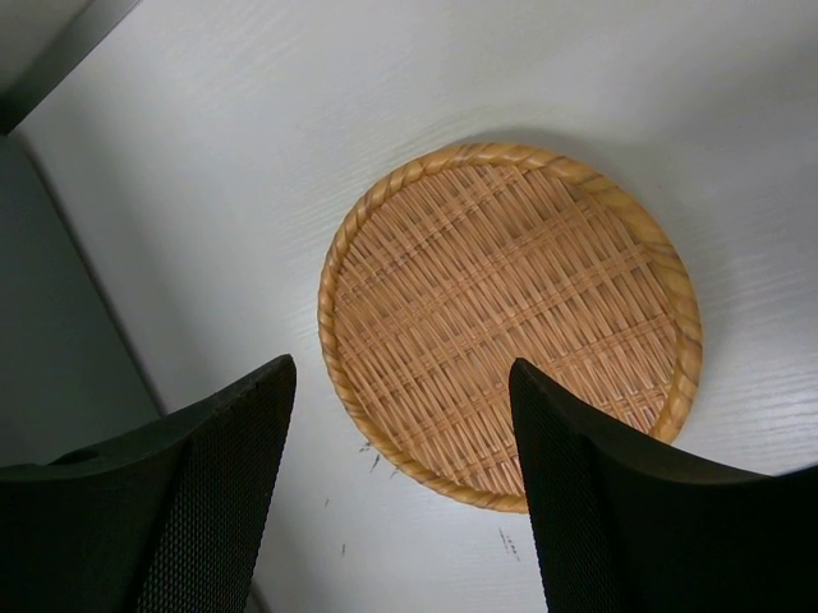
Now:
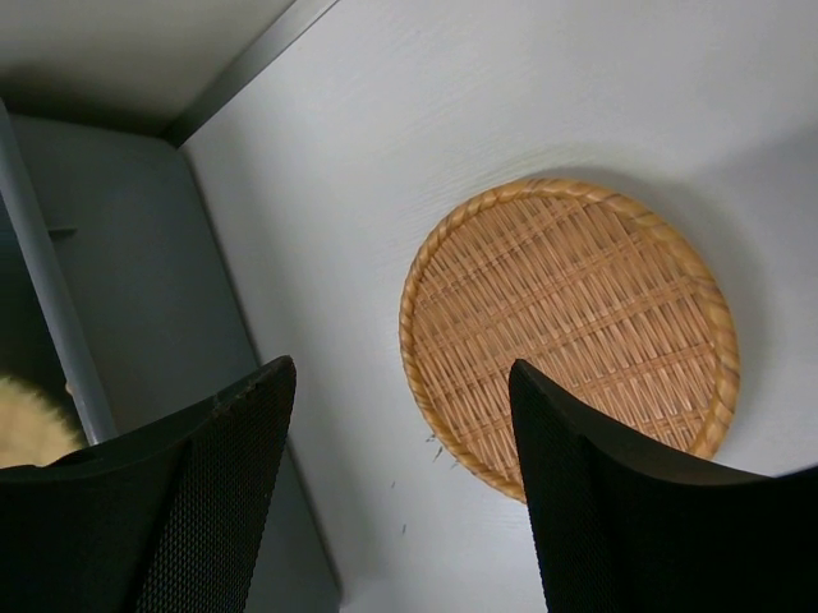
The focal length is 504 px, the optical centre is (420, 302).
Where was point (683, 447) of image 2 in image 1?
[646, 428]
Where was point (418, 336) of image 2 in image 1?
[342, 336]
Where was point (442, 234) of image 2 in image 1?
[362, 215]
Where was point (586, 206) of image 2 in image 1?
[526, 172]
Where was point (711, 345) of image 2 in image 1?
[670, 316]
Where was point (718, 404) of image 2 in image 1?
[682, 377]
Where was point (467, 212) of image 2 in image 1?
[389, 188]
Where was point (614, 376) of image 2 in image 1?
[566, 358]
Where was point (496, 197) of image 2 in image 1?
[422, 168]
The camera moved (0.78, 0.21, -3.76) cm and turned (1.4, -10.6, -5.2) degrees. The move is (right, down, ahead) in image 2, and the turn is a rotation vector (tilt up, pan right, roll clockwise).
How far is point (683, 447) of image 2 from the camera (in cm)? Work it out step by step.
Same point in image 1: (646, 428)
Lens distortion: small
Without the rotation = (646, 428) rotated by (-1.4, 10.6, 5.2) degrees = (757, 483)
Parallax in x = 757 - 683 = 74 px
Pixels from centre = 757 - 420 = 337 px
Depth = (focal length * move right - pixels from centre * move ahead) / parallax = (504 * 0.78 - 337 * (-3.76)) / 74 = (393.12 - (-1267.12)) / 74 = 1660.24 / 74 = 22.4 cm
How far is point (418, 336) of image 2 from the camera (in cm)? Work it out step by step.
Same point in image 1: (342, 336)
Lens distortion: small
Without the rotation = (342, 336) rotated by (-1.4, 10.6, 5.2) degrees = (432, 345)
Parallax in x = 432 - 418 = 14 px
Pixels from centre = 432 - 420 = 12 px
Depth = (focal length * move right - pixels from centre * move ahead) / parallax = (504 * 0.78 - 12 * (-3.76)) / 14 = (393.12 - (-45.12)) / 14 = 438.24 / 14 = 31.3 cm
